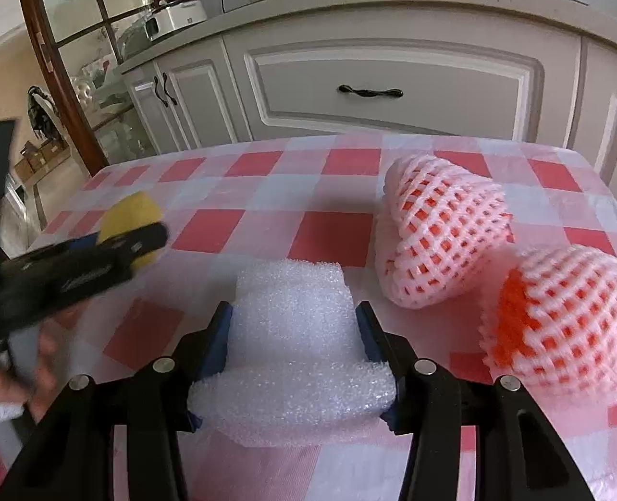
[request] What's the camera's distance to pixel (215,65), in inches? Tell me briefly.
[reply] From the viewpoint of this photo, pixel (215,65) is 25.4 inches away.
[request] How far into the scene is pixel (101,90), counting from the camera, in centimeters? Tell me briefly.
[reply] From the lens, pixel (101,90) is about 103.1 centimeters away.
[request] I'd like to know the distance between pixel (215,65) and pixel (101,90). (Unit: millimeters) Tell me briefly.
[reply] From pixel (215,65) to pixel (101,90) it is 914 millimeters.
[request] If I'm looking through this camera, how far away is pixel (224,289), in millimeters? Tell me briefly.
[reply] From the lens, pixel (224,289) is about 206 millimeters away.
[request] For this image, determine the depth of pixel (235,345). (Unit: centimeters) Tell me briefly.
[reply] The distance from the camera to pixel (235,345) is 9.8 centimeters.
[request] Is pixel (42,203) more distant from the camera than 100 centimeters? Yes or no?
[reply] yes
